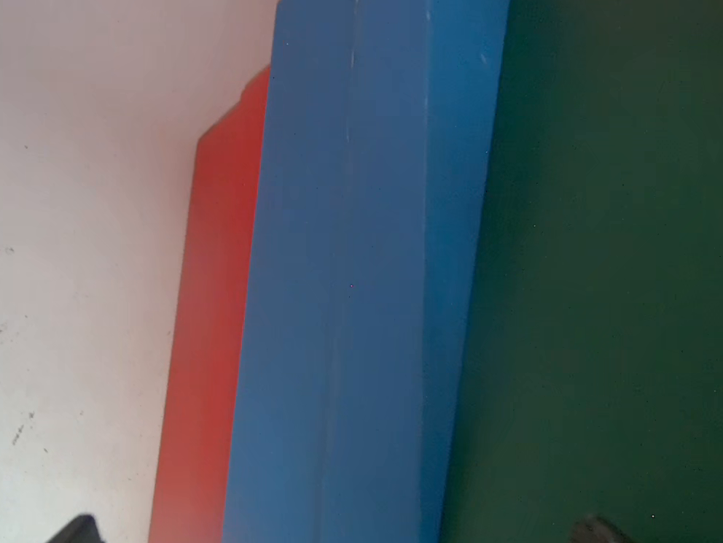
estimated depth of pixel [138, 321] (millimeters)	311
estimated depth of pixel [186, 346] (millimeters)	301
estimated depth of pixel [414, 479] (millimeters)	135
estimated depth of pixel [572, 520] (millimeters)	110
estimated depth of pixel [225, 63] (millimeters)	383
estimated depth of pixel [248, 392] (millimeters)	216
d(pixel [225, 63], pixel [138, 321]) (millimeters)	203
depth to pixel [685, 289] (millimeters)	104
